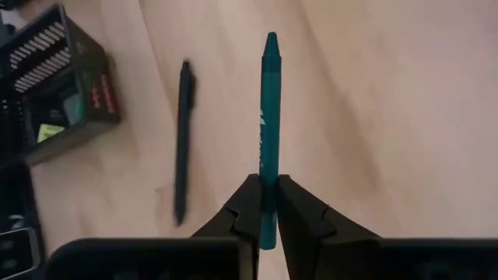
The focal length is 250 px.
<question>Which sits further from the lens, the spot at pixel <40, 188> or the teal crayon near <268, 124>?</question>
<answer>The spot at pixel <40, 188> is the more distant one.</answer>
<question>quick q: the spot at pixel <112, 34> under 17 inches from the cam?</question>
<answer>yes</answer>
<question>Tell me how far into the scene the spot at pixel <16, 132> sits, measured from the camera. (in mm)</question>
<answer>The depth is 277 millimetres.</answer>
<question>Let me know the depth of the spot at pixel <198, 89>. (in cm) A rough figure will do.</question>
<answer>It's roughly 23 centimetres from the lens.</answer>
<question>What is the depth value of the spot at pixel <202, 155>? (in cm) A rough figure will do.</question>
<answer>Roughly 22 centimetres from the viewpoint.</answer>
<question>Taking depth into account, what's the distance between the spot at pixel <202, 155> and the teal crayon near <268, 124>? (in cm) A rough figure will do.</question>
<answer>About 13 centimetres, straight-line.</answer>
